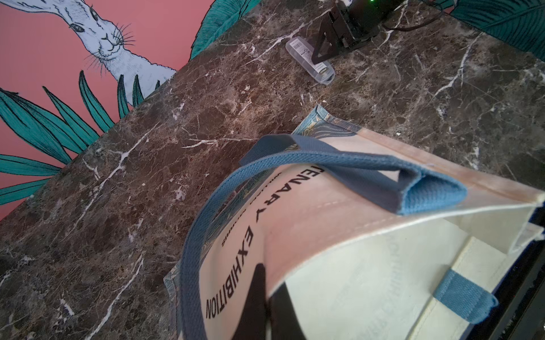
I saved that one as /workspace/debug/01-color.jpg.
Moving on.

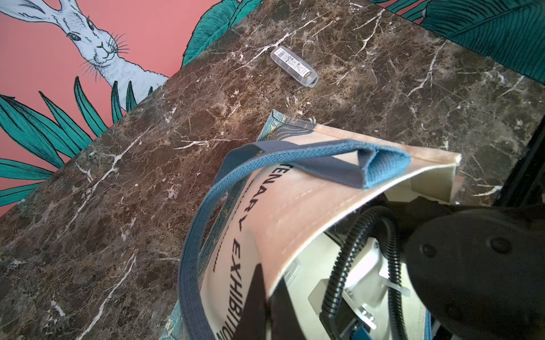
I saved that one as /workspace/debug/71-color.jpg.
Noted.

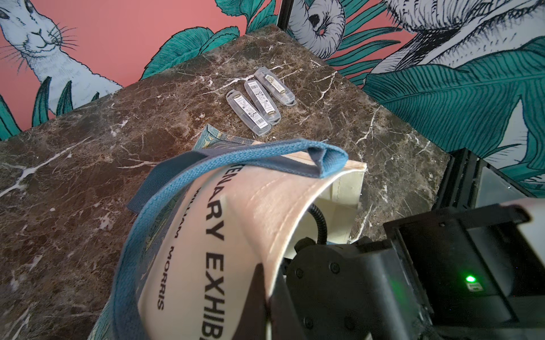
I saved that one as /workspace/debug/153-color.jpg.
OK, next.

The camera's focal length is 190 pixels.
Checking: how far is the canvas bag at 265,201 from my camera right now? 0.102 m
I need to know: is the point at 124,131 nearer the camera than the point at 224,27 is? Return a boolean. true
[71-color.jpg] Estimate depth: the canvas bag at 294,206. 0.104 m
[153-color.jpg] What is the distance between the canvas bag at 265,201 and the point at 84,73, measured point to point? 0.510 m
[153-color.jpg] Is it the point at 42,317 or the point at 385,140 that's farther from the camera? the point at 385,140
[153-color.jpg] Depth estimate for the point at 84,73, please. 0.390 m
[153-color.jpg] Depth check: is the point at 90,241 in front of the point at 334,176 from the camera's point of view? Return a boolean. false
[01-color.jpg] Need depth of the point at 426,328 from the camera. 0.198 m
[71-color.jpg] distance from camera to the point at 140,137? 0.457 m
